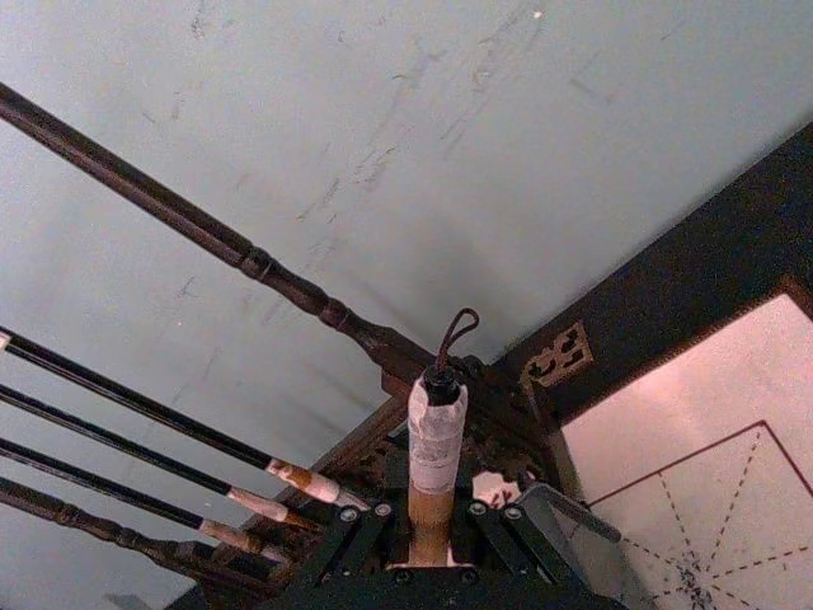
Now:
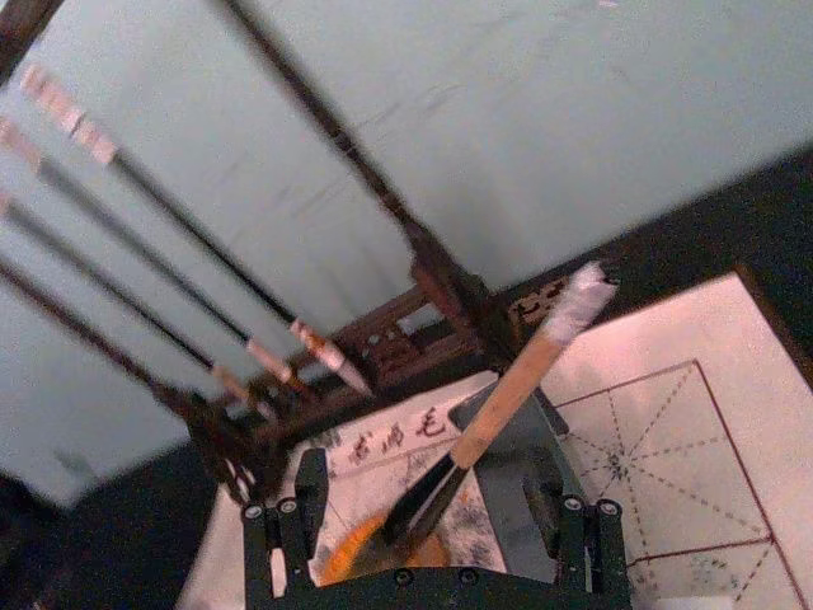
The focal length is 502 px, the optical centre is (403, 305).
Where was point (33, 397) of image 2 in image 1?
[67, 548]
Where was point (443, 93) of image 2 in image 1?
[382, 159]
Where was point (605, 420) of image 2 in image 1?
[664, 516]
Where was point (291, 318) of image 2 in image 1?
[266, 460]
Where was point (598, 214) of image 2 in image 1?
[598, 242]
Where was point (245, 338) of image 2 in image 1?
[226, 489]
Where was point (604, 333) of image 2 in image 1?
[638, 392]
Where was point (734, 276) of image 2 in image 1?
[786, 299]
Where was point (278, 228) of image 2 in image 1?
[252, 337]
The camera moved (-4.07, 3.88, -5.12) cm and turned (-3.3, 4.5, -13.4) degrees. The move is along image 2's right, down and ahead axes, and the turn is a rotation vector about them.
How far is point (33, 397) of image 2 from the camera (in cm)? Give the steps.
Match in image 1: (67, 548)
Lens distortion: small
Without the rotation = (67, 548) rotated by (3.3, -4.5, 13.4) degrees = (-32, 436)
Parallax in x = -32 − 33 = -65 px
Pixels from centre = -32 − 403 = -435 px
Depth = (focal length × move right − pixels from centre × move ahead) / parallax = (502 × (-4.07) − (-435) × (-5.12)) / (-65) = (-2043.14 − 2227.2) / (-65) = -4270.34 / (-65) = 65.7 cm
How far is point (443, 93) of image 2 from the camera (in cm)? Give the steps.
Match in image 1: (382, 159)
Lens distortion: small
Without the rotation = (382, 159) rotated by (3.3, -4.5, 13.4) degrees = (381, 121)
Parallax in x = 381 − 443 = -62 px
Pixels from centre = 381 − 403 = -22 px
Depth = (focal length × move right − pixels from centre × move ahead) / parallax = (502 × (-4.07) − (-22) × (-5.12)) / (-62) = (-2043.14 − 112.64) / (-62) = -2155.78 / (-62) = 34.8 cm
